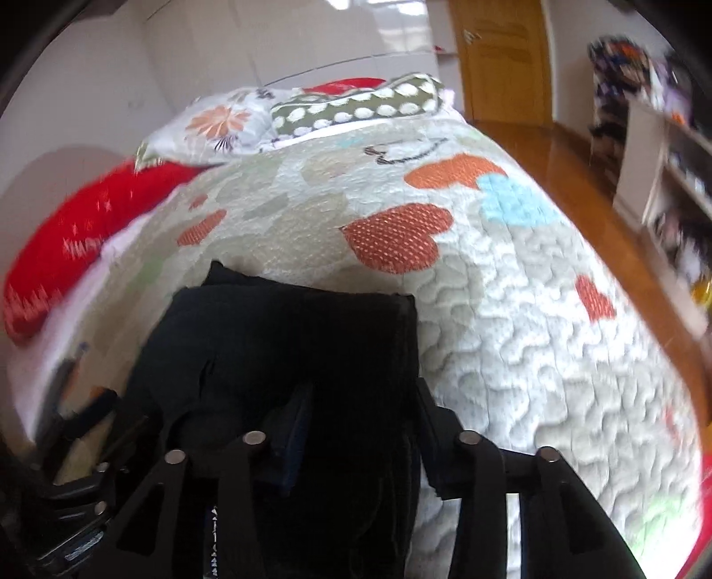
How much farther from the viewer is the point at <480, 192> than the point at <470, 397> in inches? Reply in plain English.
The extra depth of the point at <480, 192> over the point at <470, 397> is 4.0 in.

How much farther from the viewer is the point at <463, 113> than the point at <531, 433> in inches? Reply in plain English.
The extra depth of the point at <463, 113> over the point at <531, 433> is 71.5 in.

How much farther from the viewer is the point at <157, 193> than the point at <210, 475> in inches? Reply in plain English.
The extra depth of the point at <157, 193> over the point at <210, 475> is 20.0 in.

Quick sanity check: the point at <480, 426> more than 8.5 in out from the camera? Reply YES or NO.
NO.

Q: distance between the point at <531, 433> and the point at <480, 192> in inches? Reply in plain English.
Going straight from the point at <531, 433> to the point at <480, 192> covers 8.5 in.

